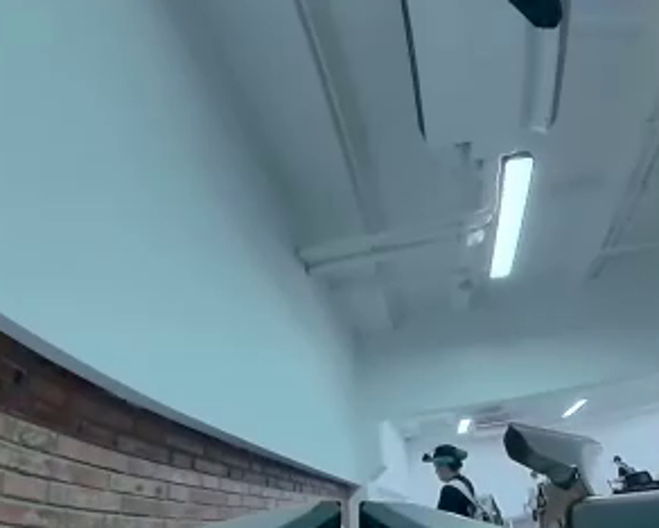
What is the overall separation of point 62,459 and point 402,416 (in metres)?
3.155

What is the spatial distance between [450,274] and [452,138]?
1556mm

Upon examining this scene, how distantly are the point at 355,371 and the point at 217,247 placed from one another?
2560 millimetres

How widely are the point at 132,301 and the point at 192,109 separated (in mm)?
935

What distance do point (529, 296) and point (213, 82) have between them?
3754mm

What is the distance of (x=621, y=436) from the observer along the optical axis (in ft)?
11.394

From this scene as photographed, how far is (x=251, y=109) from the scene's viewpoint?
204.9 centimetres

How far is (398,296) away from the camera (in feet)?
11.897

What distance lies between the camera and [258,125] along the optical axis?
2.127m

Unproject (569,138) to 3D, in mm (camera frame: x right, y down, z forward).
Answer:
(1769, -1028, 2224)

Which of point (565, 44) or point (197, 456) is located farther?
point (565, 44)

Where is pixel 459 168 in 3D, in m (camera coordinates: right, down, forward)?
(0.950, -0.744, 2.459)

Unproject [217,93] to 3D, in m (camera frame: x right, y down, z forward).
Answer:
(-0.568, -0.878, 1.692)

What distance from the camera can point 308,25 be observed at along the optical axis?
1695 millimetres

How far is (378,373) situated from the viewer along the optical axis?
357.0 cm

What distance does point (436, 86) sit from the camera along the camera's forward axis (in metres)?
1.589

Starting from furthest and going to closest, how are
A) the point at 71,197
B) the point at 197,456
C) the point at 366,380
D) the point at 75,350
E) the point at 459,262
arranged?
the point at 366,380
the point at 459,262
the point at 197,456
the point at 71,197
the point at 75,350

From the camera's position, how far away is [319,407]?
7.304ft

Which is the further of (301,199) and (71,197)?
(301,199)

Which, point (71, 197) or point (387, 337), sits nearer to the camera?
point (71, 197)

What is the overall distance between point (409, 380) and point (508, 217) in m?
2.031

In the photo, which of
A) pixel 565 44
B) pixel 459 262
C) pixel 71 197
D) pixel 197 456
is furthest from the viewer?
pixel 459 262

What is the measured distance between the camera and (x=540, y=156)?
2.380 m
